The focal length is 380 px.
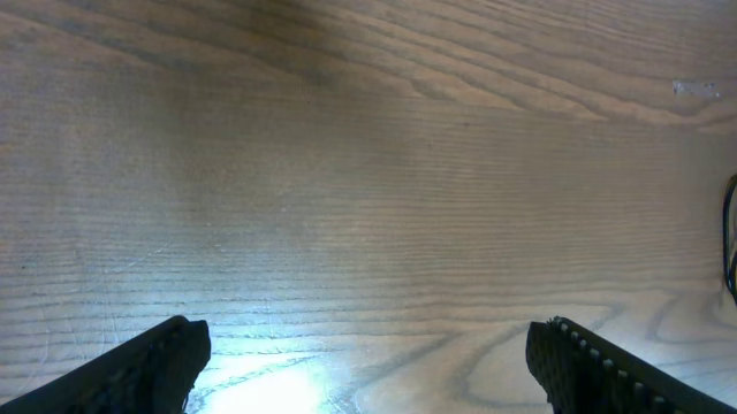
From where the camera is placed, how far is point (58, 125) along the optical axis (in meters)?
0.195

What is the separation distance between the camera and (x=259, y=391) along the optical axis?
236 millimetres

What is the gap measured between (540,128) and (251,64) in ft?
0.780

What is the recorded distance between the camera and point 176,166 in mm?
216

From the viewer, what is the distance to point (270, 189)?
23.6 centimetres

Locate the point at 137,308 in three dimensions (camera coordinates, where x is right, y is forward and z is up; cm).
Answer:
(-13.3, 21.0, -5.7)

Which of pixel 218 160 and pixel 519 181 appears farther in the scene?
pixel 519 181

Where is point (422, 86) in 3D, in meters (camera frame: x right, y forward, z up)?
(0.037, 0.276, 0.089)

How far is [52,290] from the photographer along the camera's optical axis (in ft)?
0.642

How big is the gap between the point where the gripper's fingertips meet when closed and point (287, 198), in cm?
16.0

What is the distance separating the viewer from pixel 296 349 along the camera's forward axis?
0.803ft

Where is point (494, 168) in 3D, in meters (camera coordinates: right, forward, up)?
(0.099, 0.302, 0.032)

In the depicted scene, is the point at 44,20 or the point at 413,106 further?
the point at 413,106

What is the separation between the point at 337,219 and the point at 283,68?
103mm

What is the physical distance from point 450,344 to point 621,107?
279 mm

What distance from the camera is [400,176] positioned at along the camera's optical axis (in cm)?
27.1

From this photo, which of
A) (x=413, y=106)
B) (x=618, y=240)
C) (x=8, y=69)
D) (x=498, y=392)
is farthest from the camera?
(x=618, y=240)

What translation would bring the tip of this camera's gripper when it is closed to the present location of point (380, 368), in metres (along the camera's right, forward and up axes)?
(0.007, 0.172, -0.082)

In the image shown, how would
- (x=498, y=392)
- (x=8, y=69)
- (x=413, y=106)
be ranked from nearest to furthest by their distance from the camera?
(x=8, y=69)
(x=413, y=106)
(x=498, y=392)

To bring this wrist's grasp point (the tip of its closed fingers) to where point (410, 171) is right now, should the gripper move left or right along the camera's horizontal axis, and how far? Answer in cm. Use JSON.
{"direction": "right", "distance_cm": 2.9}

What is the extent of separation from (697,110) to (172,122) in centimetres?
50.9

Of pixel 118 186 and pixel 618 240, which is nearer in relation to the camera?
pixel 118 186

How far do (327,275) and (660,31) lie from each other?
1.357 ft

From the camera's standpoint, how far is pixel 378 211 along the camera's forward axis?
0.264 meters

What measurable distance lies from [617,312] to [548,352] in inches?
13.08

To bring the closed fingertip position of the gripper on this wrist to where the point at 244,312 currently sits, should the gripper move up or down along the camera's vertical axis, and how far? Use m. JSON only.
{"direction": "down", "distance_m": 0.031}

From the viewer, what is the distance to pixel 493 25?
299 millimetres
